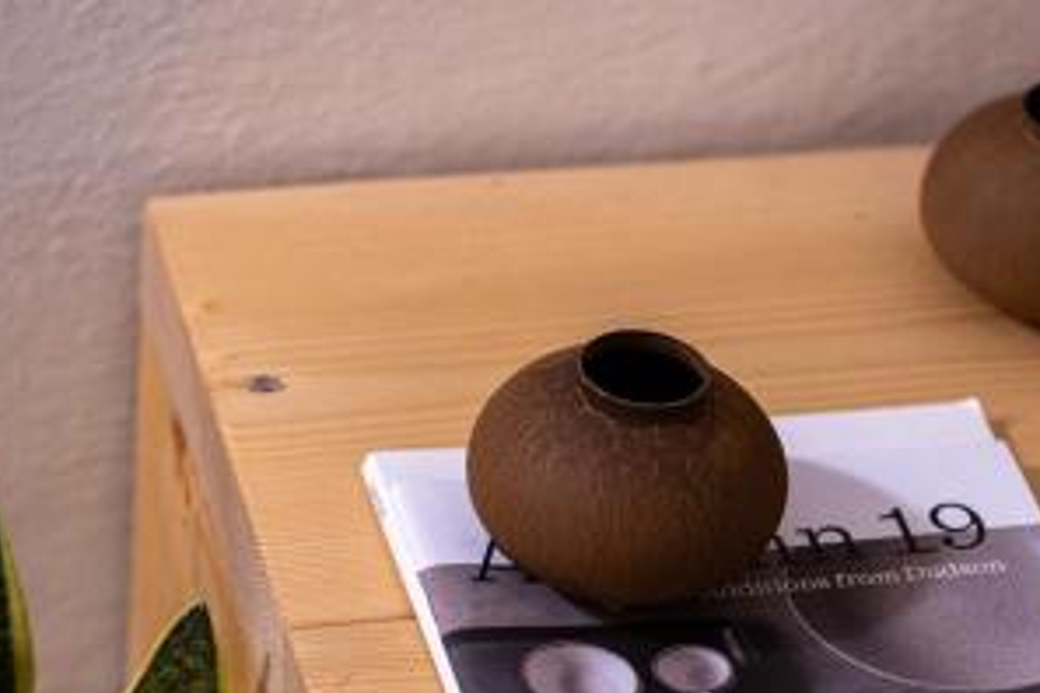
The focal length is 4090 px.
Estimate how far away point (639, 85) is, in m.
1.555
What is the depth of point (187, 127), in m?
1.503
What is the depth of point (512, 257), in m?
1.496
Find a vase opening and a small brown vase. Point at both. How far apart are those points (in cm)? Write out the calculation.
Vase opening: pixel (642, 372), depth ≈ 131.8 cm
Small brown vase: pixel (628, 470), depth ≈ 127.3 cm
Offset in the image plane ≈ 3.3 cm
Depth offset = 131.8 − 127.3 = 4.5 cm
Straight-line distance = √(offset in the image plane² + depth offset²) = √(3.3² + 4.5²) = 5.6 cm
